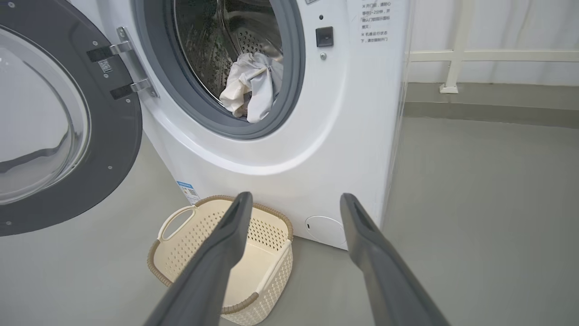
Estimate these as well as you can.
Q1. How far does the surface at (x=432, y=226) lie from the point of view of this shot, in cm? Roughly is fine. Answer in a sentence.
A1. The estimated depth of the surface at (x=432, y=226) from the camera is 52 cm.

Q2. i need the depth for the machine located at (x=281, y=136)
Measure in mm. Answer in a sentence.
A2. The machine located at (x=281, y=136) appears at a camera distance of 391 mm.

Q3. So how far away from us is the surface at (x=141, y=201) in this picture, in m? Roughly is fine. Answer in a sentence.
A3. The surface at (x=141, y=201) appears at a camera distance of 0.79 m.

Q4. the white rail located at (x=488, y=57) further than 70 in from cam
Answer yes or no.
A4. No.

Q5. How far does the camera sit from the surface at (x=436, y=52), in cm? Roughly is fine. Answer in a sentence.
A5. The surface at (x=436, y=52) has a depth from the camera of 83 cm.

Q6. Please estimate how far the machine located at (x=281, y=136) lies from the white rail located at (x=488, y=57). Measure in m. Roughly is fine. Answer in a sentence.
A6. Measured point to point, the machine located at (x=281, y=136) and the white rail located at (x=488, y=57) are 0.92 m apart.

